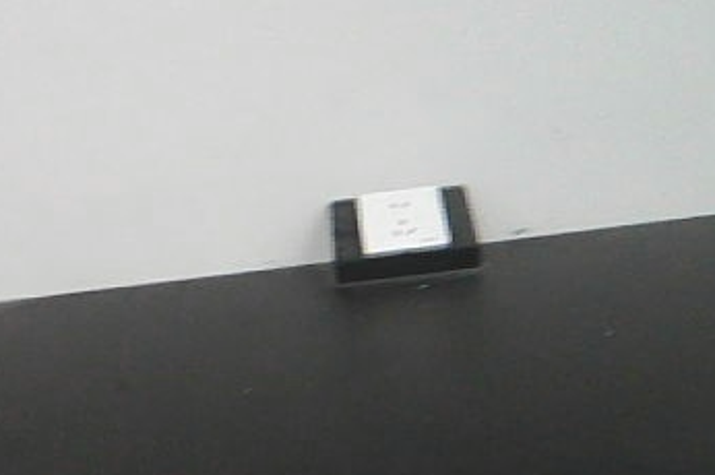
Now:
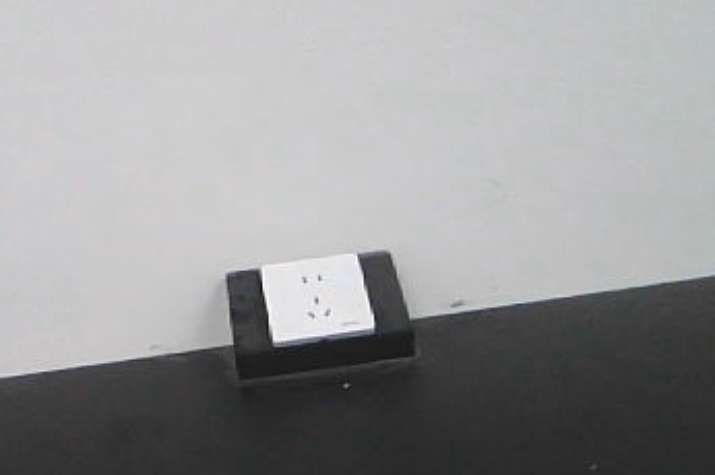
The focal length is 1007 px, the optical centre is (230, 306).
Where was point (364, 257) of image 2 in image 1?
[443, 189]
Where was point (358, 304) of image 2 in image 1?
[435, 225]
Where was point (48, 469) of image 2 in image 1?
[192, 338]
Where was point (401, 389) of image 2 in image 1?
[467, 288]
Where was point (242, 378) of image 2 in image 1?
[341, 282]
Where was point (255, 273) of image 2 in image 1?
[351, 202]
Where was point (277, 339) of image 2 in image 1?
[369, 251]
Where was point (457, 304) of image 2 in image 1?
[521, 231]
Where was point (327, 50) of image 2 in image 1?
[415, 21]
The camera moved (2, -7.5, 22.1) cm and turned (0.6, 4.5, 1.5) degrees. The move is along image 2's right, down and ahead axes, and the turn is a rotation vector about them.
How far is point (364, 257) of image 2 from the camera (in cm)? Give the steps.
In image 1: (443, 189)
Lens distortion: small
Corrected for the turn = (443, 189) rotated by (-0.6, -4.5, -1.5) degrees = (358, 197)
Shift in y = 197 - 257 = -60 px
Pixels from centre = 197 - 306 = -109 px
Depth = (focal length · move down - pixels from centre · move ahead) / shift = (1007 · (-7.5) - (-109) · 22.1) / (-60) = (-7552.5 - (-2408.9)) / (-60) = -5143.6 / (-60) = 85.7 cm
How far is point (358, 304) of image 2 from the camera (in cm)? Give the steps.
In image 1: (435, 225)
Lens distortion: small
Corrected for the turn = (435, 225) rotated by (-0.6, -4.5, -1.5) degrees = (352, 232)
Shift in y = 232 - 304 = -72 px
Pixels from centre = 232 - 306 = -74 px
Depth = (focal length · move down - pixels from centre · move ahead) / shift = (1007 · (-7.5) - (-74) · 22.1) / (-72) = (-7552.5 - (-1635.4)) / (-72) = -5917.1 / (-72) = 82.2 cm
